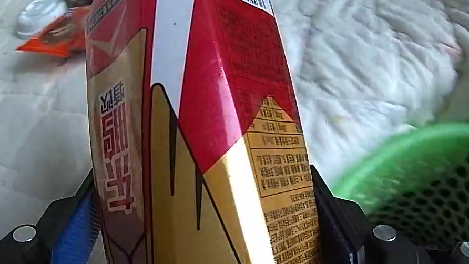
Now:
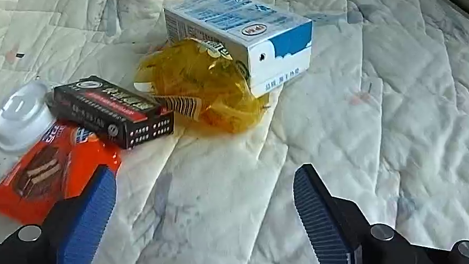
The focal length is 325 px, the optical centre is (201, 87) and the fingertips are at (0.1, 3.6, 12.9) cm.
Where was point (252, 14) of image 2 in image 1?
out of view
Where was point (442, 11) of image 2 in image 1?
out of view
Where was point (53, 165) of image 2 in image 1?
[71, 26]
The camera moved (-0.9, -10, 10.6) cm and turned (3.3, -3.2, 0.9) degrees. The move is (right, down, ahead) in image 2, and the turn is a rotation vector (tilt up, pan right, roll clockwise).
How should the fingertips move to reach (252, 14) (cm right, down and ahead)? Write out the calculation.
Match in image 1: out of view, so can't triangulate
Depth ~ 23.8 cm
Right of the camera ~ 3.8 cm
Down from the camera ~ -5.5 cm
Offset = (right, down, depth) - fingertips = (3.8, -5.5, 23.8) - (0.1, 3.6, 12.9) = (3.7, -9.1, 10.9) cm
Between the fingers? no
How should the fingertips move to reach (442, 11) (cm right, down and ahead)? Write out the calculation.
Match in image 1: out of view, so can't triangulate
Depth ~ 23.0 cm
Right of the camera ~ 22.1 cm
Down from the camera ~ -6.9 cm
Offset = (right, down, depth) - fingertips = (22.1, -6.9, 23.0) - (0.1, 3.6, 12.9) = (22.0, -10.5, 10.1) cm
Between the fingers? no
